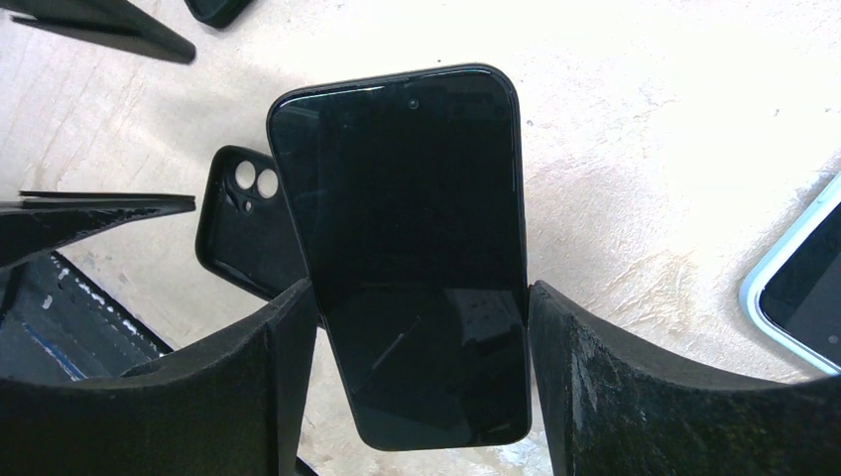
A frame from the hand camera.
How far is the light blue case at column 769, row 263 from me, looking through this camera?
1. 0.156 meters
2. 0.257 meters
1.
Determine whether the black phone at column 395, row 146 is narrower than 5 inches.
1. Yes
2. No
1.
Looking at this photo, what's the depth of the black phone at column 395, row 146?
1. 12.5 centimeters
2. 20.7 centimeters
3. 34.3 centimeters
1.
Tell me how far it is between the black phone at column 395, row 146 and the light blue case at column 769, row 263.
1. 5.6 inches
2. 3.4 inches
1.
